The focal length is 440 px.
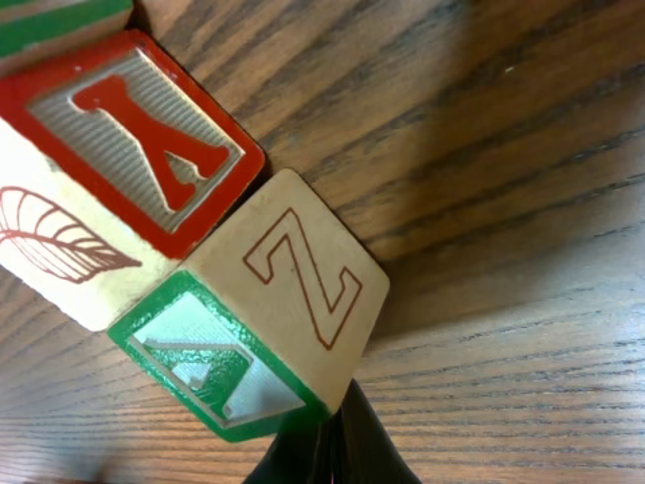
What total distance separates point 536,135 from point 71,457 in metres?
0.28

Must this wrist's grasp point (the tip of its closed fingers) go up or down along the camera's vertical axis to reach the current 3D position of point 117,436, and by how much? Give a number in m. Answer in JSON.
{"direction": "down", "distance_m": 0.051}

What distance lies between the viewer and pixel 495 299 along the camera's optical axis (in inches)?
3.13

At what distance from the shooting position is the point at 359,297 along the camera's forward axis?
7.8cm

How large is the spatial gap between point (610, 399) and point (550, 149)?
0.183 ft

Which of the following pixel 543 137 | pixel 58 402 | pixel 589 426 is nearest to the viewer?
pixel 543 137

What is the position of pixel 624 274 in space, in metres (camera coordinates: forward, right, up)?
(0.068, 0.048, -0.005)

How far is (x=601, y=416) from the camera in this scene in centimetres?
8.8

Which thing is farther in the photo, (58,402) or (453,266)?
(58,402)

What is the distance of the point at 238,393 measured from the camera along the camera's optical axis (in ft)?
0.23

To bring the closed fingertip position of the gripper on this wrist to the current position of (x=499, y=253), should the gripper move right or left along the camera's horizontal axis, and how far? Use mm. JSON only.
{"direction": "right", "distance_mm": 29}

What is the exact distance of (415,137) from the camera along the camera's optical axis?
6.7cm

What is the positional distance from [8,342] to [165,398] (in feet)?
0.24

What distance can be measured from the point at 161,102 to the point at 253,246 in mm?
27

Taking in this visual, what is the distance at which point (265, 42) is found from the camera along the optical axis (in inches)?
2.58

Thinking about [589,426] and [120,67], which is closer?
[120,67]

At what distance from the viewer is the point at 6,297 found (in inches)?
5.84

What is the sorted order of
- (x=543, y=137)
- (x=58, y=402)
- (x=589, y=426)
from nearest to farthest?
1. (x=543, y=137)
2. (x=589, y=426)
3. (x=58, y=402)

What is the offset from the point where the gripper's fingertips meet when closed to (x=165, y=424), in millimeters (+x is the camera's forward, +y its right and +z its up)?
(72, -61, -35)

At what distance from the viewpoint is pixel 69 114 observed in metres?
0.06

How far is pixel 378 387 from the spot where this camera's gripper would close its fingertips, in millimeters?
18

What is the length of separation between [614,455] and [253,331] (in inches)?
3.41

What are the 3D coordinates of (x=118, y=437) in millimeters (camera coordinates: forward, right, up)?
(194, -90, -87)

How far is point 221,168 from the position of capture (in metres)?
0.07

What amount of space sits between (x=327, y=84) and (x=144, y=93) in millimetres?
28

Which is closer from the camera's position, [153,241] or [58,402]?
[153,241]

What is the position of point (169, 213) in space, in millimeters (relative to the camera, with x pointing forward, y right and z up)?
(63, -22, 4)
